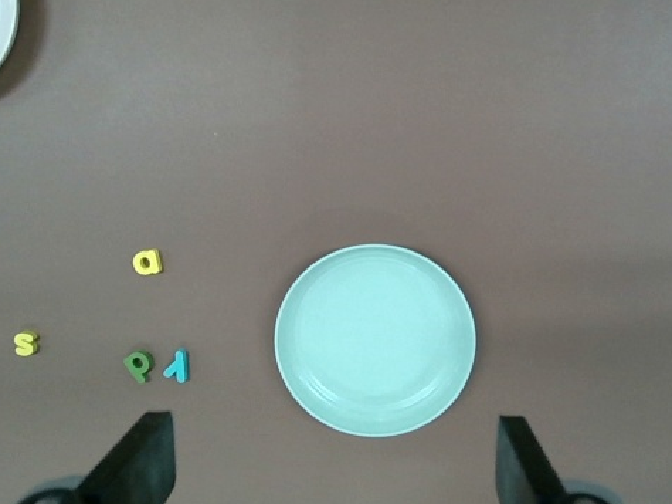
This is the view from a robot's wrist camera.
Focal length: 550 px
camera-to-green plate located at (x=374, y=340) distance	564 mm
point (x=335, y=173) range from camera	541 mm
direct distance point (x=443, y=216)–the green plate located at (x=374, y=340)	143 mm
estimated depth of point (x=628, y=53)	492 mm
point (x=443, y=216) camera depth	538 mm
